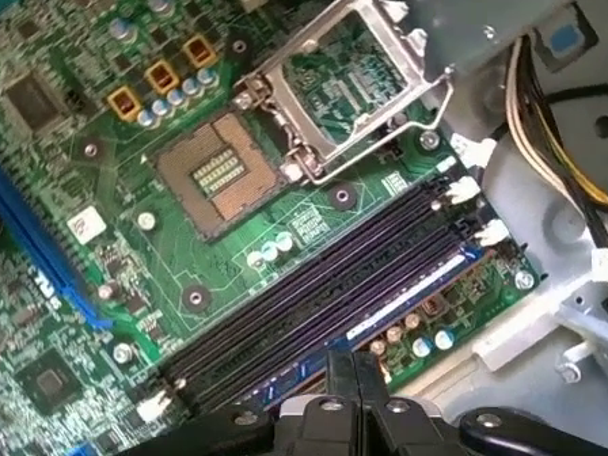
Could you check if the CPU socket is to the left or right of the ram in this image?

Left.

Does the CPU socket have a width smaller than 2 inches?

Yes.

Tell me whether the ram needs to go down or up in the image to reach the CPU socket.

Up.

